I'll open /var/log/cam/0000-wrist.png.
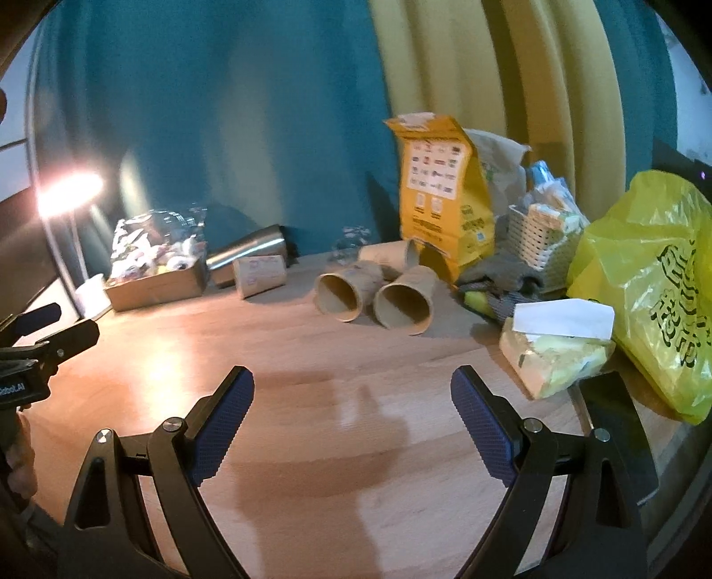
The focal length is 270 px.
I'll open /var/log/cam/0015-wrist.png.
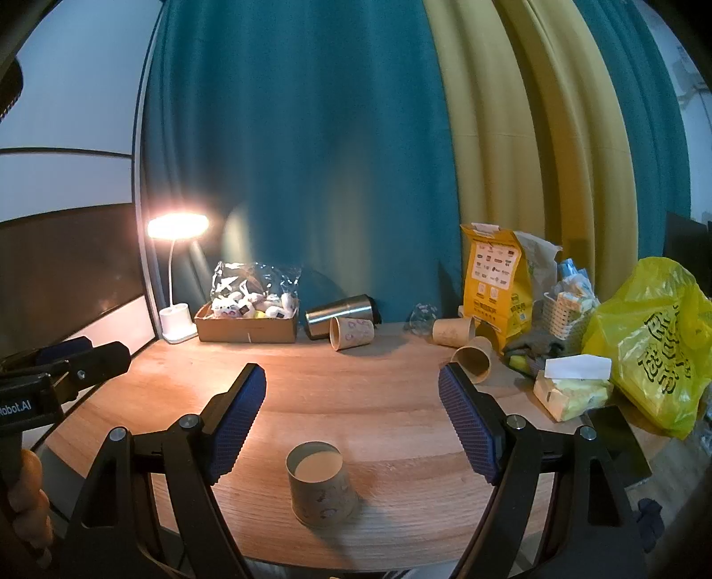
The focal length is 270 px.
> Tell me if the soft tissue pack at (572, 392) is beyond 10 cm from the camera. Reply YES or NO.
YES
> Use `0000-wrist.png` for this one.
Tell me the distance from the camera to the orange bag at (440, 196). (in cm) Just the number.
37
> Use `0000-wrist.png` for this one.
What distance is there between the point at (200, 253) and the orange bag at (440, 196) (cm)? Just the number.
47
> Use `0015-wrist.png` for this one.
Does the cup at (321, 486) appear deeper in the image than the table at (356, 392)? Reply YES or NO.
NO
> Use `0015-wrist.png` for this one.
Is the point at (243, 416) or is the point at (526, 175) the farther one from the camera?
point at (526, 175)
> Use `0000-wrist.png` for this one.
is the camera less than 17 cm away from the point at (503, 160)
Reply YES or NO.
NO
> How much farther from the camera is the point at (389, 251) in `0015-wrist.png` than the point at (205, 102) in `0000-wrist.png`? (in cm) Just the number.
30
